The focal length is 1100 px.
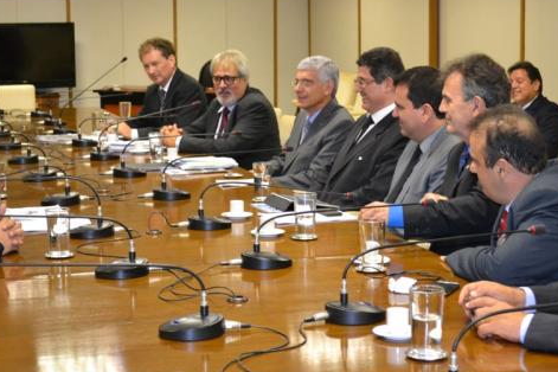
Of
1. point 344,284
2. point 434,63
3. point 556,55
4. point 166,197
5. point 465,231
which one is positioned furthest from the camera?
point 434,63

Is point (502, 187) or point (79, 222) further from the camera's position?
point (79, 222)

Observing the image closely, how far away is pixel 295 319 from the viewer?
265cm

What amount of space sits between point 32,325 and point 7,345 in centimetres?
17

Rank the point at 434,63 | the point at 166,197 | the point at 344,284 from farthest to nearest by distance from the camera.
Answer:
the point at 434,63
the point at 166,197
the point at 344,284

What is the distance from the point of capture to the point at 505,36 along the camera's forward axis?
926cm

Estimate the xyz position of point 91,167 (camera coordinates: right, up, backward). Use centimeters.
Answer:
(-100, 10, -586)

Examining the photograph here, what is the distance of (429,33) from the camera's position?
10613mm

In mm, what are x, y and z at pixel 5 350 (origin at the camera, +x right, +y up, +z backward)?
(-608, -365, -2444)

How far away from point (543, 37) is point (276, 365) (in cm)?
695

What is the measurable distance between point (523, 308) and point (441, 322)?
0.19 m

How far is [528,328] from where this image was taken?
2374 mm

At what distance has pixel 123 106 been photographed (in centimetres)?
816

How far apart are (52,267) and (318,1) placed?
10.8 metres

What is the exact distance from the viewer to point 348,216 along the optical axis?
417 centimetres

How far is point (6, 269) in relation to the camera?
3.33m

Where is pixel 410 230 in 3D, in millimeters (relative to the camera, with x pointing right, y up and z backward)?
(453, -153, -3790)

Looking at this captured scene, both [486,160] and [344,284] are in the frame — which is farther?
[486,160]

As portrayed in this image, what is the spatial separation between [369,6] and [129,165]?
677cm

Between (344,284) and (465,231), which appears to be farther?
(465,231)

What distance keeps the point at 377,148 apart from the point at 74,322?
2.58 m

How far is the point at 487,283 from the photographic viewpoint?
264 centimetres

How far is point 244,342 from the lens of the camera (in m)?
2.44
